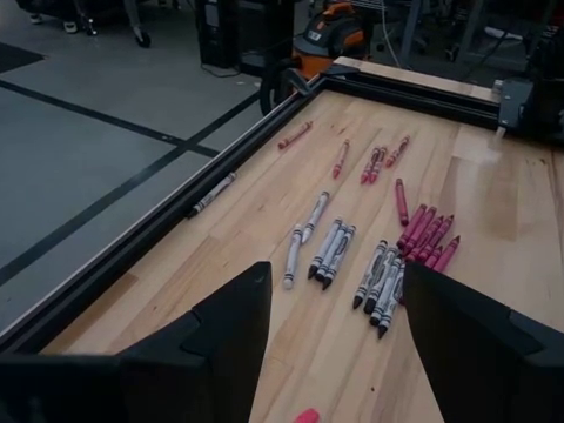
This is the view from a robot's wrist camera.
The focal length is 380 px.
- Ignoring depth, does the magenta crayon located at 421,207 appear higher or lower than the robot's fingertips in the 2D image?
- Higher.
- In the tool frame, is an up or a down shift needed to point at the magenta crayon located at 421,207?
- Down.
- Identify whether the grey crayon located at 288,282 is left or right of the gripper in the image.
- Left.
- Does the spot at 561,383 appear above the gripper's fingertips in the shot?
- No.
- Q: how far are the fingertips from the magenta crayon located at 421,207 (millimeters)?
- 352 mm.
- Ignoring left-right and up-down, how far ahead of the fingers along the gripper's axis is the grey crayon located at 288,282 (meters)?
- 0.213 m.
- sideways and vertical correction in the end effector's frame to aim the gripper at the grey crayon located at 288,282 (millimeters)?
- 31 mm left, 123 mm down.
